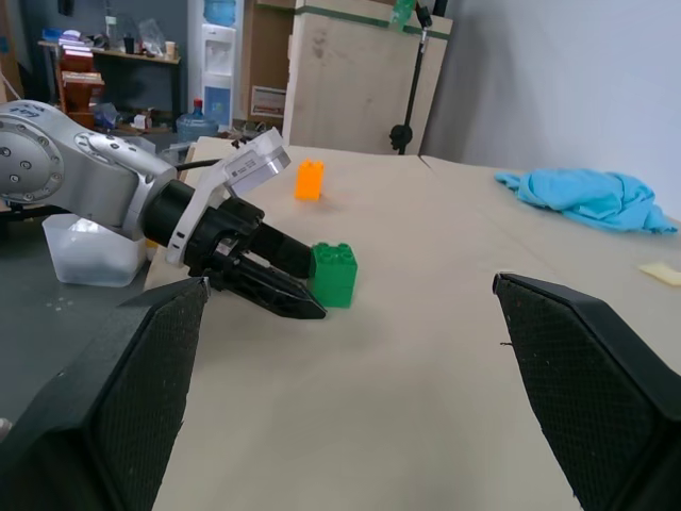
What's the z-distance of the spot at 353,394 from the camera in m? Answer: 0.248
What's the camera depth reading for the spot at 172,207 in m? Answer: 0.285
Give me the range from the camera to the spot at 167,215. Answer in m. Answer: 0.284
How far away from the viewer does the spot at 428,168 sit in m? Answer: 0.747
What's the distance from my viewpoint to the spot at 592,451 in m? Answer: 0.068
